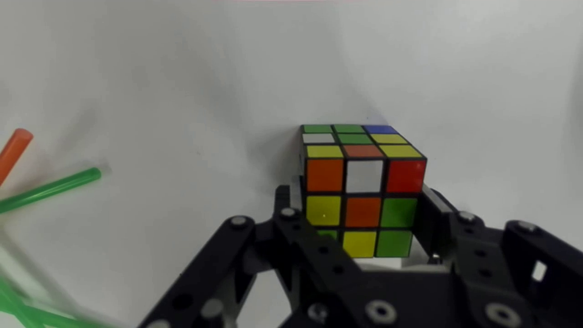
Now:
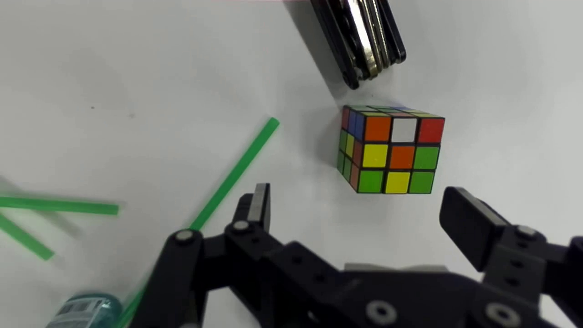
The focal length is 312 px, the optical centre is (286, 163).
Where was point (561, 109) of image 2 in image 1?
out of view
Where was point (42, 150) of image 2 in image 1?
[113, 290]
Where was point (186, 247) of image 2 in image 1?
on the gripper
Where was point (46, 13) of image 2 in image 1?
[174, 195]
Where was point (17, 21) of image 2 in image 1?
[143, 192]
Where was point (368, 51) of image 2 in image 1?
out of view
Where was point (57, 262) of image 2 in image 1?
out of view
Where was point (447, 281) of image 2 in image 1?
on the gripper
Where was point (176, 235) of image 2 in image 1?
on the gripper
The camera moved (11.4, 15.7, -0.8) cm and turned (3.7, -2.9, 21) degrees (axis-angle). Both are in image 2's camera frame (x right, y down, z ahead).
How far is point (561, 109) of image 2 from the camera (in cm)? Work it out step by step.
Match in image 1: out of view, so can't triangulate
Estimated depth ~ 26.3 cm
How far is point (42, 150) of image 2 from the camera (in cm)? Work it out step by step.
Match in image 1: (113, 290)
Lens distortion: small
Corrected for the turn = (113, 290) rotated by (-3.7, 2.9, -21) degrees = (188, 363)
Disparity in y = 363 - 150 = 213 px
Pixels from centre = 363 - 163 = 200 px
Depth = (focal length * move down - pixels from centre * move ahead) / disparity = (312 * 15.7 - 200 * (-0.8)) / 213 = (4898.4 - (-160)) / 213 = 5058.4 / 213 = 23.7 cm
